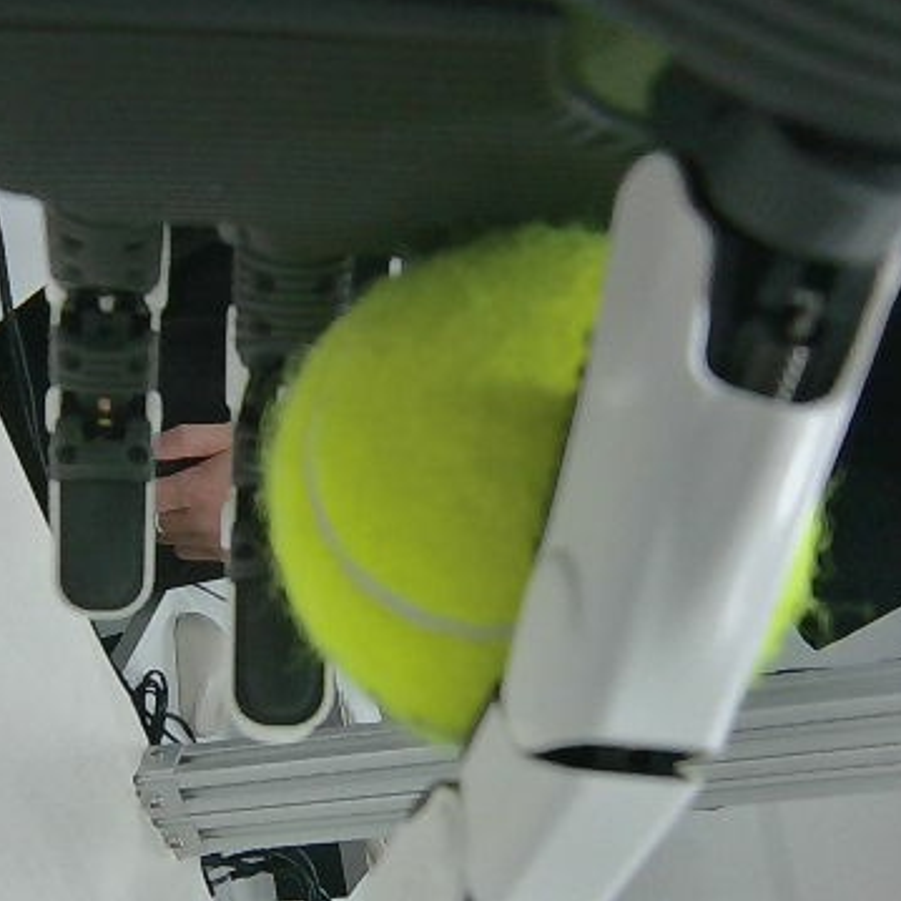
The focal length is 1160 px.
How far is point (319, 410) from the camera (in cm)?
10.6
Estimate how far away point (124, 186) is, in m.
0.095
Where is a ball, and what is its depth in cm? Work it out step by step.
Pixel: (475, 478)
Edges: (351, 682), (465, 247)
Apparent span = sqrt((465 - 351)^2 + (682 - 247)^2) = 450 px
Real span: about 4.2 cm
Distance from the camera = focal length * real span / apparent span = 1160 * 4.2 / 450 = 10.8 cm
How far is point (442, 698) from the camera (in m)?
0.107
